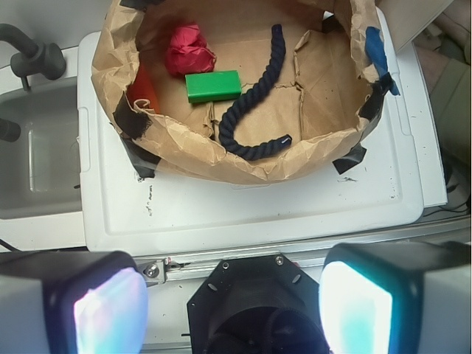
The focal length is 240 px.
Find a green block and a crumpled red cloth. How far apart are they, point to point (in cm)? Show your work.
Green block: pixel (212, 85), depth ≈ 27.4 cm
Crumpled red cloth: pixel (188, 47), depth ≈ 25.2 cm
Offset in the image plane ≈ 4.1 cm
Depth offset = 27.4 − 25.2 = 2.2 cm
Straight-line distance = √(offset in the image plane² + depth offset²) = √(4.1² + 2.2²) = 4.7 cm
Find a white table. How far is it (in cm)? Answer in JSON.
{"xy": [243, 207], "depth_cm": 28.6}
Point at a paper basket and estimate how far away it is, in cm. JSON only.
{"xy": [221, 158], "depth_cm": 16.1}
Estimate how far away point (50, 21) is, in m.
0.287
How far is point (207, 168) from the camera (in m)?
0.172
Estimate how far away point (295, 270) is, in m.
0.265
